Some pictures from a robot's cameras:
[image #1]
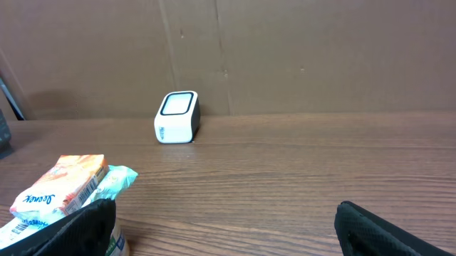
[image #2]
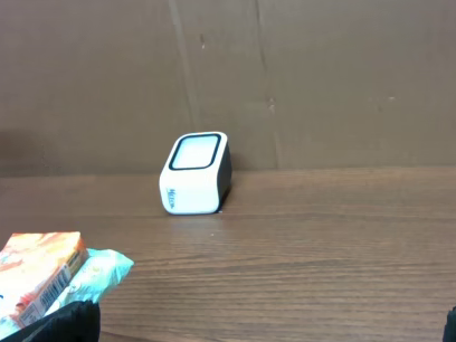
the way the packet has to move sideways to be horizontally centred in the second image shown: right.
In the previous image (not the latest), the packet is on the left.
